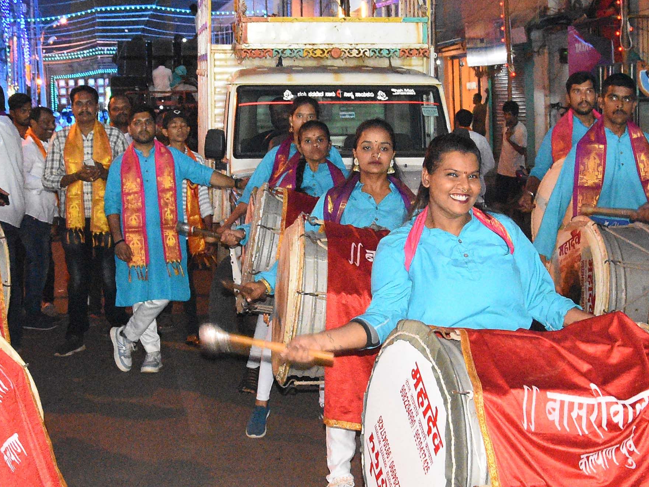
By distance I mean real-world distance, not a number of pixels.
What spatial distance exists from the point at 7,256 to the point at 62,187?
2676 millimetres

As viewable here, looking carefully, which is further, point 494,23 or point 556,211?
point 494,23

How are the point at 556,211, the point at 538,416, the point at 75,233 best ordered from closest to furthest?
the point at 538,416 → the point at 556,211 → the point at 75,233

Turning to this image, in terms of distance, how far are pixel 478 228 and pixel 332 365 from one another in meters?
1.11

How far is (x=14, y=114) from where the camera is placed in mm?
11647

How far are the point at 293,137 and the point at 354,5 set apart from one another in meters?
20.3

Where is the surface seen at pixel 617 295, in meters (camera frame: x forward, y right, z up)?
(6.33, 1.56, -0.28)

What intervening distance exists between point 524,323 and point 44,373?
6.25 m

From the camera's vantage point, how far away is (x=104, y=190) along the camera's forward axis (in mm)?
10279

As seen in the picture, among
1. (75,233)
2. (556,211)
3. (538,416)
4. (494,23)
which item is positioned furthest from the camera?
(494,23)

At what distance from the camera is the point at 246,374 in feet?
29.0

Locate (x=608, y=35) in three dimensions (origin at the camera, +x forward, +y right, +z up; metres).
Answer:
(24.48, 5.85, 4.28)

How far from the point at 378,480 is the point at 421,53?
893 cm

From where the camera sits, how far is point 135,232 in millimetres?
9516

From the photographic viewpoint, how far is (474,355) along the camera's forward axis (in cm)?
376

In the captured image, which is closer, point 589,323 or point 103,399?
point 589,323

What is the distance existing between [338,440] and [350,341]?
2.01 m

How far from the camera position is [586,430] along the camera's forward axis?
3672 mm

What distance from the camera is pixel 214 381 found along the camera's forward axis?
933cm

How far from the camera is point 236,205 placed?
9500mm

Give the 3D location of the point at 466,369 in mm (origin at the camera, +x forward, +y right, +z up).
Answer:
(3670, 436, -384)

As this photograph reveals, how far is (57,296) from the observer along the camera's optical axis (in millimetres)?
13714

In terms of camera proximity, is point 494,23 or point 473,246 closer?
point 473,246
